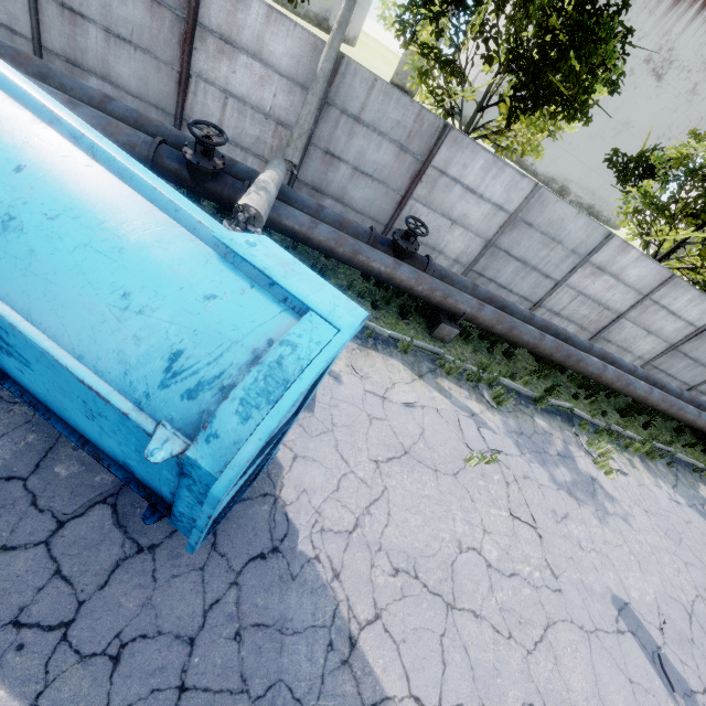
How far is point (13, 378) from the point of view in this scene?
331cm

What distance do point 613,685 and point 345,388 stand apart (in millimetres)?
5689

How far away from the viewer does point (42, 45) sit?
7562mm

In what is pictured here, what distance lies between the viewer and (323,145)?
8773 millimetres

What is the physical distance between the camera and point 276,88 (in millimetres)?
8008

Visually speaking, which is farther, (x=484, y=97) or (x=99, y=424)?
(x=484, y=97)

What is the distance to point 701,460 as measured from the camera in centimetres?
1159

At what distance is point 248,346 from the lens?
2.44 m

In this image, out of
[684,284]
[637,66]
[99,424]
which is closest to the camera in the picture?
[99,424]

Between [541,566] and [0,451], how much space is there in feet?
24.1

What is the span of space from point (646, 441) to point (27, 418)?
13.2 m

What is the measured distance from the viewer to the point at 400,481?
5551mm

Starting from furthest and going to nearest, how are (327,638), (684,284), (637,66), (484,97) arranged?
(637,66) > (484,97) > (684,284) > (327,638)

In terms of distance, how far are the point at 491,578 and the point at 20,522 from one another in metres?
5.69

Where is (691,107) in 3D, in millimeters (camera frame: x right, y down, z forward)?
(56002, -40654, 58469)

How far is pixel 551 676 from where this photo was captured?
461 centimetres

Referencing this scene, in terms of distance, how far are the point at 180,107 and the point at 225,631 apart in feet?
33.0

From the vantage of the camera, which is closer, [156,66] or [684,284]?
[156,66]

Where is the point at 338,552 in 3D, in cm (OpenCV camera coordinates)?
(-18, 247, 438)

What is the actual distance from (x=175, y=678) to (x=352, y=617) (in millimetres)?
1797

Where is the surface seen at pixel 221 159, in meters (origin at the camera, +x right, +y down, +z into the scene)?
(-2.45, -3.59, 6.55)

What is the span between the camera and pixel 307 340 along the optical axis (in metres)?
2.48

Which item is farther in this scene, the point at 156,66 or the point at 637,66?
the point at 637,66
